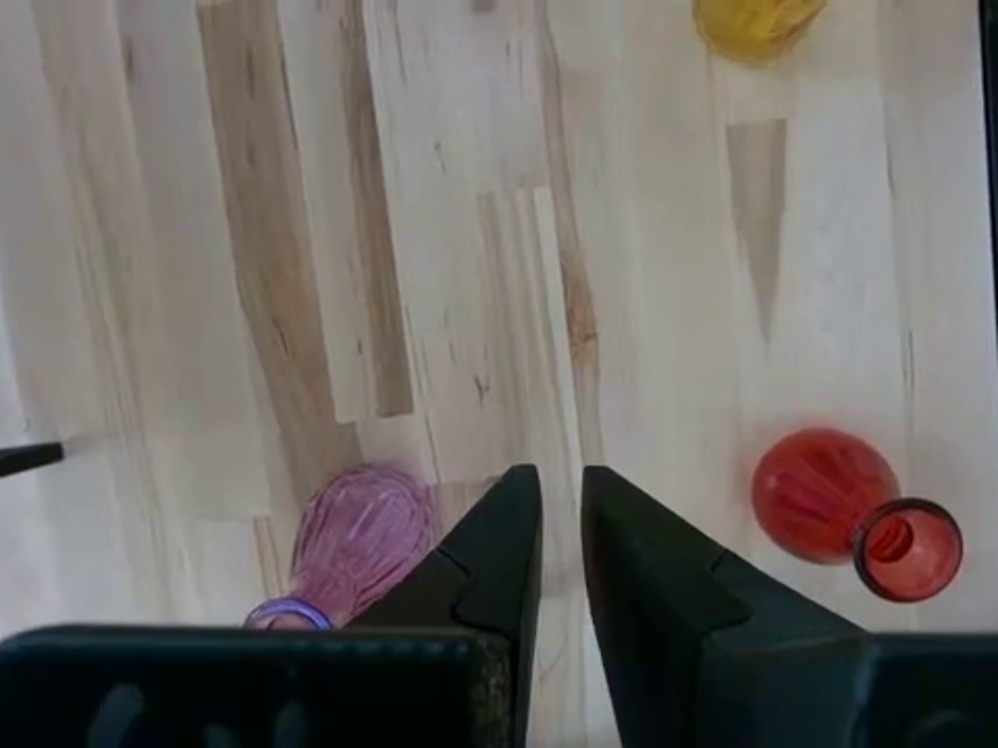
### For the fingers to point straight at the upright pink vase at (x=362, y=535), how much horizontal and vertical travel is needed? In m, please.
left 0.089 m, down 0.151 m

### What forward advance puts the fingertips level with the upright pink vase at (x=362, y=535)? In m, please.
0.221 m

